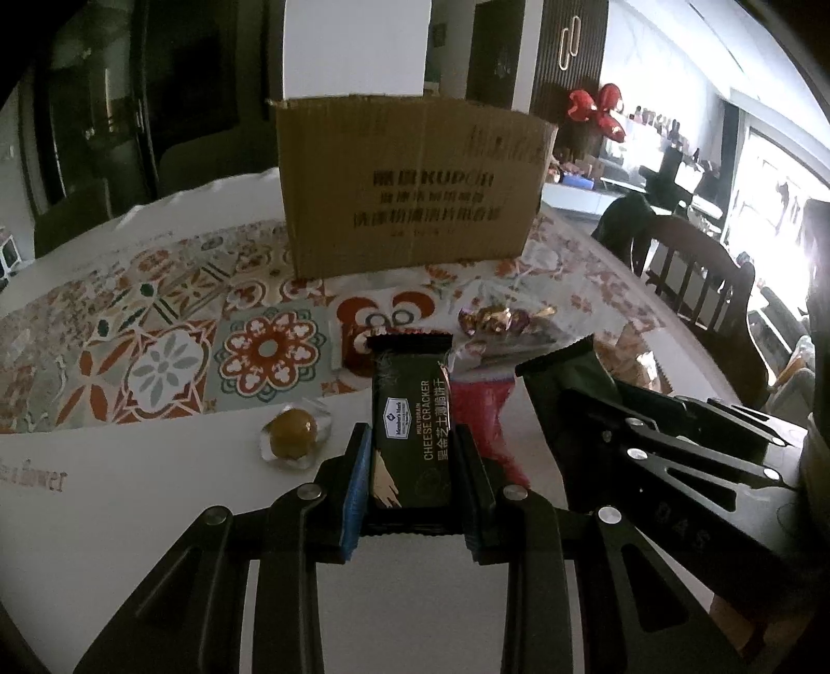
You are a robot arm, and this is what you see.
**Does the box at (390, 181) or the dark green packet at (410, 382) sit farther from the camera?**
the box

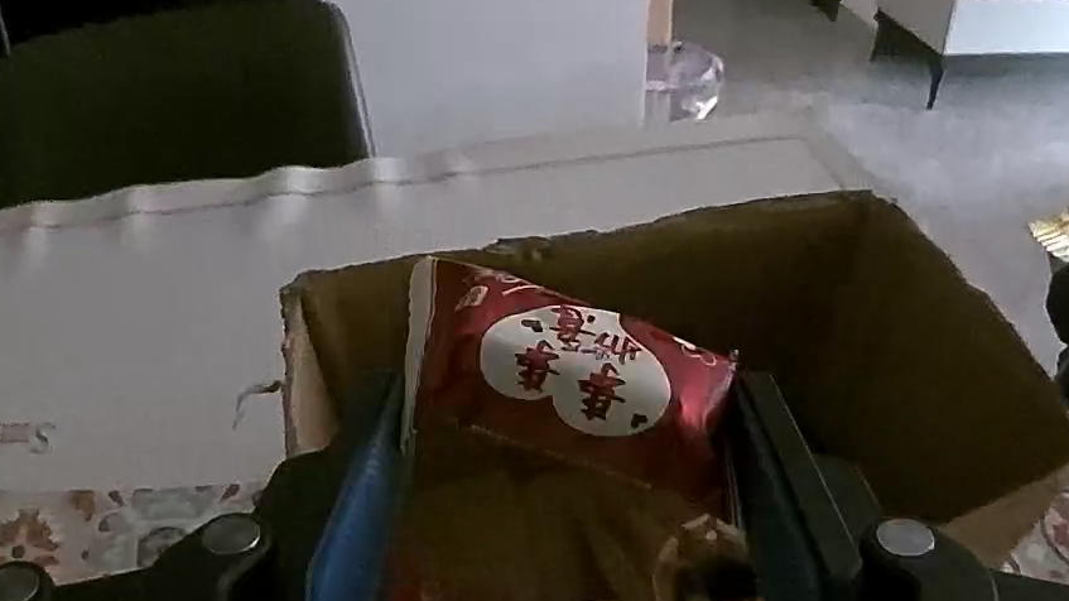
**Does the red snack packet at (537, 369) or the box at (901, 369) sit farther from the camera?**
the box

